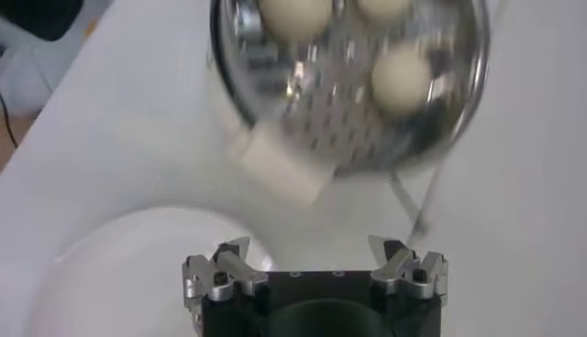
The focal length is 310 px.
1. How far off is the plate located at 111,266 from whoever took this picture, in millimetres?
About 381 mm.
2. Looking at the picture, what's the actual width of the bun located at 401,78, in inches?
About 2.8 in, judging by the image.
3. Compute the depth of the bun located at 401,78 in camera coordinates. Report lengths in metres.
Somewhere near 0.332 m.
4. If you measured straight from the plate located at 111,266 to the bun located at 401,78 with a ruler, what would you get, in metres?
About 0.417 m.
